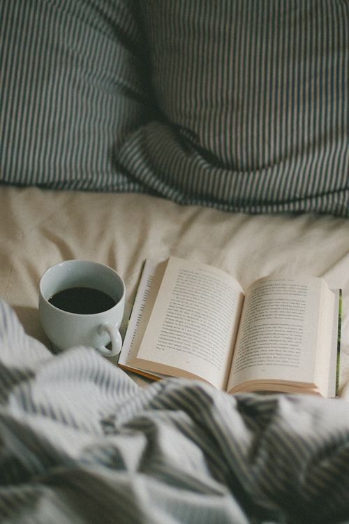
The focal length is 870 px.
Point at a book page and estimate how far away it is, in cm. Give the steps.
Location: (192, 323)
Opposite edges: (181, 376), (206, 265)
Span in the image = √((206 − 181)² + (376 − 265)²) = 114 px
True span ≈ 13.8 cm
Depth = focal length × true span / span in the image = 870 × 13.8 / 114 = 105.3 cm
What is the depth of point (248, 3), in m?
1.18
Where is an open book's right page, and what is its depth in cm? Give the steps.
Location: (285, 335)
Opposite edges: (262, 388), (310, 278)
Span in the image = √((310 − 262)² + (388 − 278)²) = 120 px
True span ≈ 14.5 cm
Depth = focal length × true span / span in the image = 870 × 14.5 / 120 = 105.1 cm
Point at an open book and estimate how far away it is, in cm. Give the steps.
Location: (234, 330)
Opposite edges: (131, 316), (338, 343)
Span in the image = √((338 − 131)² + (343 − 316)²) = 209 px
True span ≈ 25.4 cm
Depth = focal length × true span / span in the image = 870 × 25.4 / 209 = 105.7 cm
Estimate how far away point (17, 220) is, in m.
1.21
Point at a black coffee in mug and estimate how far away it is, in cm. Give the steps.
Location: (82, 300)
Opposite edges: (48, 299), (116, 302)
Span in the image = √((116 − 48)² + (302 − 299)²) = 68 px
True span ≈ 8.1 cm
Depth = focal length × true span / span in the image = 870 × 8.1 / 68 = 103.6 cm
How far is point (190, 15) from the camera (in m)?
1.21
